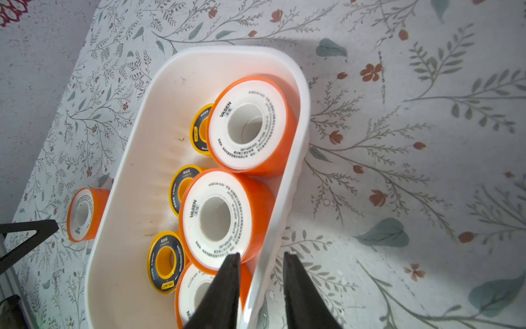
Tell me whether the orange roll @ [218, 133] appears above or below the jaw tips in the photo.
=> Above.
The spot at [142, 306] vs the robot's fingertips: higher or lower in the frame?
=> Lower.
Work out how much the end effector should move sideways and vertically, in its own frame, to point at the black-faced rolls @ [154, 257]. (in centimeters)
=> Left by 11.7 cm, down by 8.8 cm.
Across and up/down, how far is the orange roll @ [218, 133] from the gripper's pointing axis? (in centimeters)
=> Left by 3.6 cm, up by 3.8 cm.
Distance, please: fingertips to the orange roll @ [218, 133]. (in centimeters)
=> 9.9 cm.
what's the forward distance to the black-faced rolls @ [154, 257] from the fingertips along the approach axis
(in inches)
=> 2.8 in.
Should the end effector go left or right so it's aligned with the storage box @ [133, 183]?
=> Left.
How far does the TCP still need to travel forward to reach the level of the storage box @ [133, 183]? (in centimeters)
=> 9.1 cm.
